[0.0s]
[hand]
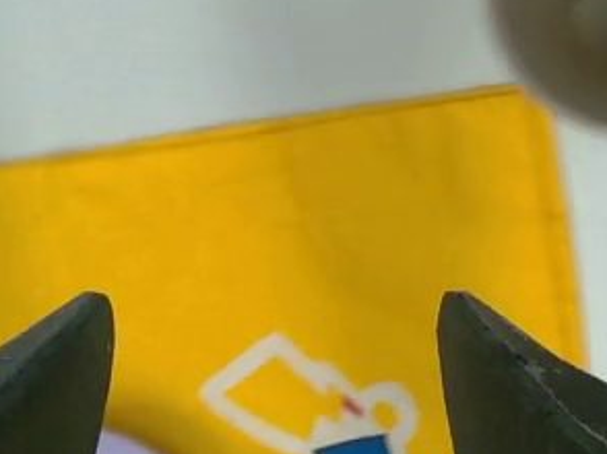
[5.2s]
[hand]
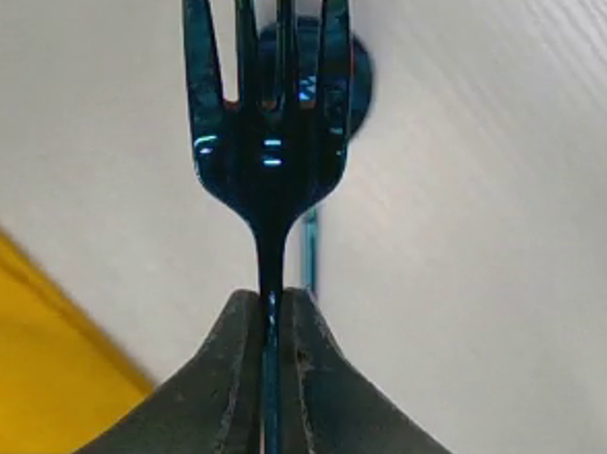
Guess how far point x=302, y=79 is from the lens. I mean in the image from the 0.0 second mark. Estimated at 15.0 inches.
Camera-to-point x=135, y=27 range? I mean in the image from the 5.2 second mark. 9.7 inches, roughly.
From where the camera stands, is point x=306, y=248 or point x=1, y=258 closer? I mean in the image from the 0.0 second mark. point x=306, y=248
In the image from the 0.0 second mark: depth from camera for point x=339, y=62 Somewhere near 14.7 inches.
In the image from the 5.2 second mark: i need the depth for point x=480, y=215 10.5 inches or so.
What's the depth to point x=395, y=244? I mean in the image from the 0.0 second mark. The camera is 15.0 inches from point x=395, y=244.
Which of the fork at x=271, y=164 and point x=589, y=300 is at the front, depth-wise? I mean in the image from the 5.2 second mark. The fork at x=271, y=164 is nearer.
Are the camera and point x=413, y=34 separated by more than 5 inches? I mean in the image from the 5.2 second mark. yep
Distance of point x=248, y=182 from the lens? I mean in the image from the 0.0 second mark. I'd say 15.9 inches.
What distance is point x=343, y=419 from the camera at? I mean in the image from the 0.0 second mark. That's 16.2 inches.
